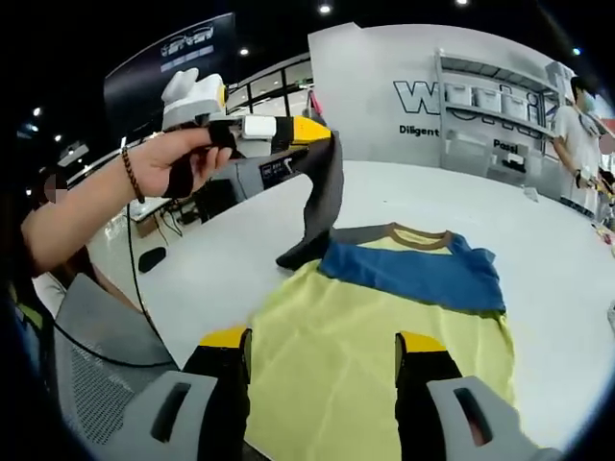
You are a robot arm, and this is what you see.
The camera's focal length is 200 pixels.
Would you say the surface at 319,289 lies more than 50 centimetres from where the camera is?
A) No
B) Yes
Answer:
A)
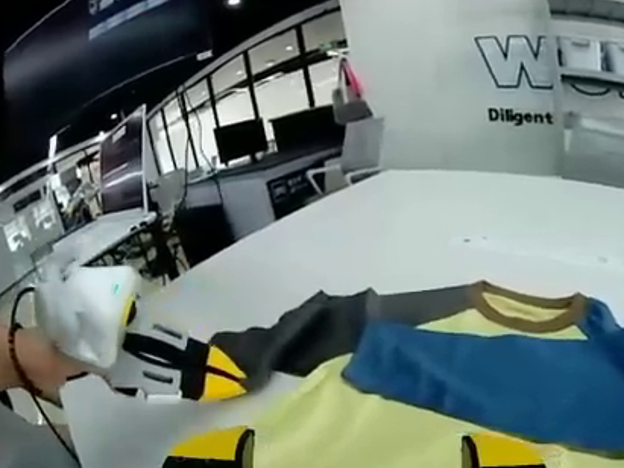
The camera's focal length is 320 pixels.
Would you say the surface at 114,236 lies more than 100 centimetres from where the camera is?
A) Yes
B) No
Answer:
B)
